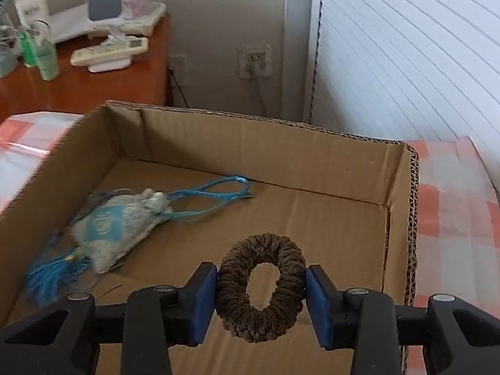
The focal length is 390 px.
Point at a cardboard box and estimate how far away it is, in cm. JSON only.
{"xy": [340, 194], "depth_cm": 30.7}
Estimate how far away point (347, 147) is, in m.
0.274
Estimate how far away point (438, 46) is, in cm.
40.9
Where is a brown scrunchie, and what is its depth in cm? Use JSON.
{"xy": [256, 326], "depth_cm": 12.3}
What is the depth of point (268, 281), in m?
0.256
